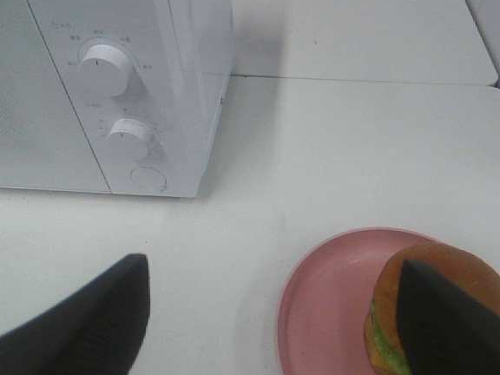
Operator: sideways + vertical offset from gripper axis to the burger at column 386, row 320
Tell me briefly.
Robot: Just 8.1 centimetres right and 13.7 centimetres down.
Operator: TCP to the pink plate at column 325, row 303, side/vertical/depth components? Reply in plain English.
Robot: To get to the pink plate at column 325, row 303: 4.7 centimetres right, 17.7 centimetres down and 22.3 centimetres forward.
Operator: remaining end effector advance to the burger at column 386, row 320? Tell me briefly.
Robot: That'd be 15.2 centimetres.
